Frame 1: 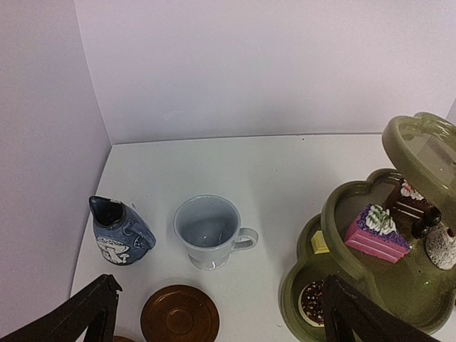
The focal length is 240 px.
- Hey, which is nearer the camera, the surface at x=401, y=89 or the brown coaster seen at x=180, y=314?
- the brown coaster seen at x=180, y=314
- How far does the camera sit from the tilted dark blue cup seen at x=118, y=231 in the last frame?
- approx. 12.4 inches
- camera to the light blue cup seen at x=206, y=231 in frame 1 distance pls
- approx. 14.2 inches
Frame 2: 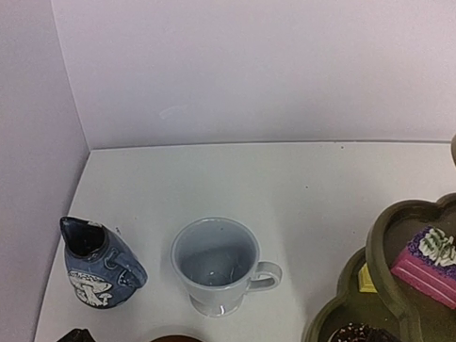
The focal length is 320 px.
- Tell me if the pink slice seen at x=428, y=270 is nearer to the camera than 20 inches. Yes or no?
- yes
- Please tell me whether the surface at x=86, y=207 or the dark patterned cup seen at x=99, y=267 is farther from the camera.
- the surface at x=86, y=207
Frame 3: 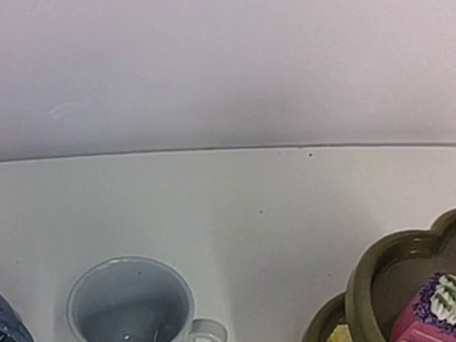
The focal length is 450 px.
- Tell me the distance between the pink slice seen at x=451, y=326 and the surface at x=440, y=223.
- approx. 4.6 inches
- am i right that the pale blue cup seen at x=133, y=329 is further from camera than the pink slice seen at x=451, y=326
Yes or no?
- yes
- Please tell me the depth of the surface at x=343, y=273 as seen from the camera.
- approx. 18.0 inches
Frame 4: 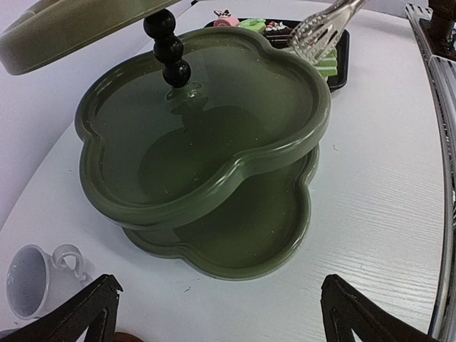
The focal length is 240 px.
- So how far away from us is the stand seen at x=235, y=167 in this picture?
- approx. 5.8 inches
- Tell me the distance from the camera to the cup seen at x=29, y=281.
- approx. 8.3 inches
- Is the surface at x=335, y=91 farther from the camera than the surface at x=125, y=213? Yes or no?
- yes
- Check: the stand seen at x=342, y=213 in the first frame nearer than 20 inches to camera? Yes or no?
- yes
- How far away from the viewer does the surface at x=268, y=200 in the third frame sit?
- approx. 21.0 inches
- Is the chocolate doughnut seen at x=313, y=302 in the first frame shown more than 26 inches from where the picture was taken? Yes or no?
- no
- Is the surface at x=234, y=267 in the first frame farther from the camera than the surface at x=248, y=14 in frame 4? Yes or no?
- no
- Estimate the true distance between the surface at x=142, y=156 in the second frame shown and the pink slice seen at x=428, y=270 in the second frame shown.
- approx. 19.1 inches
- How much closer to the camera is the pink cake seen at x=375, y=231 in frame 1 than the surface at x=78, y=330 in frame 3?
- 2.6 inches
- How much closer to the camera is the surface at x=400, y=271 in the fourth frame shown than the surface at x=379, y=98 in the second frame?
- 14.5 inches
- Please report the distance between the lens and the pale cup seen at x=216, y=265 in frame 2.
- approx. 14.0 inches
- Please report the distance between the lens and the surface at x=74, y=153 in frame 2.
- approx. 20.6 inches
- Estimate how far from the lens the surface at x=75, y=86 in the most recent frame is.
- approx. 19.1 inches
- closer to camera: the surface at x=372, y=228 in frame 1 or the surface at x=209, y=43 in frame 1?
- the surface at x=372, y=228 in frame 1
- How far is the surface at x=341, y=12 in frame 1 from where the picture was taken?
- approx. 15.9 inches
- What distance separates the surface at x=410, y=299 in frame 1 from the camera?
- approx. 6.9 inches
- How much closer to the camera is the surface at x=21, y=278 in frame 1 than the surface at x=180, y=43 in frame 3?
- 12.1 inches
